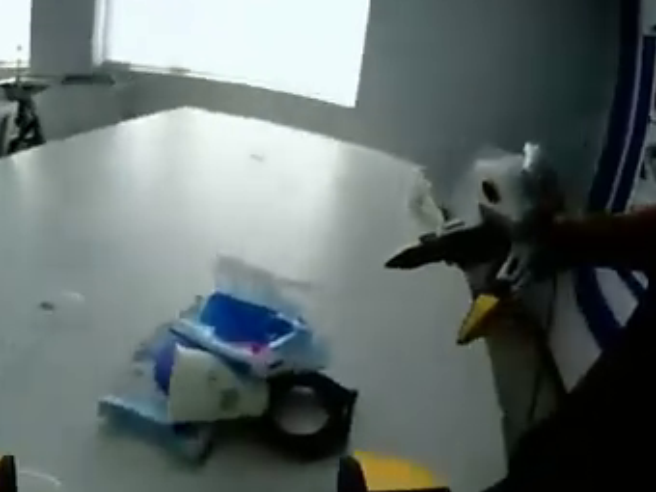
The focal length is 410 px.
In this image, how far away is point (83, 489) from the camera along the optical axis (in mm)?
243

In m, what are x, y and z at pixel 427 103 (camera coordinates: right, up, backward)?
(0.571, 0.744, -2.072)

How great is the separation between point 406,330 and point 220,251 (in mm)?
301

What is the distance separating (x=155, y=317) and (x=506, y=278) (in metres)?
0.38

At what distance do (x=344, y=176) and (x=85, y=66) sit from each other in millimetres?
2332

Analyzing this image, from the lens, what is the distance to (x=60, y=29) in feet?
7.20

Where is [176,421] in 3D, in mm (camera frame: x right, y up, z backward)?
(-124, -154, -315)

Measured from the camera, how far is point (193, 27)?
219.4 cm

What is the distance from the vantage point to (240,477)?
30.4 centimetres

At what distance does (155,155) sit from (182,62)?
1702 mm

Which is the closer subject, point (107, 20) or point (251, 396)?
point (251, 396)

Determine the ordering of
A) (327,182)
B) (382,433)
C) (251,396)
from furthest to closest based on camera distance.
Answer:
(327,182)
(382,433)
(251,396)

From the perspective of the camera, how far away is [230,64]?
226.9 centimetres

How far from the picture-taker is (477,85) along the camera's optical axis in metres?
1.98

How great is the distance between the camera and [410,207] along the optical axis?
1007 mm

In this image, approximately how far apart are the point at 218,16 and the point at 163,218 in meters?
2.02

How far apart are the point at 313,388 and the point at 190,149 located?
0.83 metres

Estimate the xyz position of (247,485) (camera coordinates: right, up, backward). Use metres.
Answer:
(-0.055, -0.201, -0.300)

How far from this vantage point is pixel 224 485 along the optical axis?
29.4cm

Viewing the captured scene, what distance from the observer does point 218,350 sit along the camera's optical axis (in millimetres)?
325

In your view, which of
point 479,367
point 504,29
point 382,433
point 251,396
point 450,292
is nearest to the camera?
point 251,396

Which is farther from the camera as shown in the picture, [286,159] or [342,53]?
[342,53]
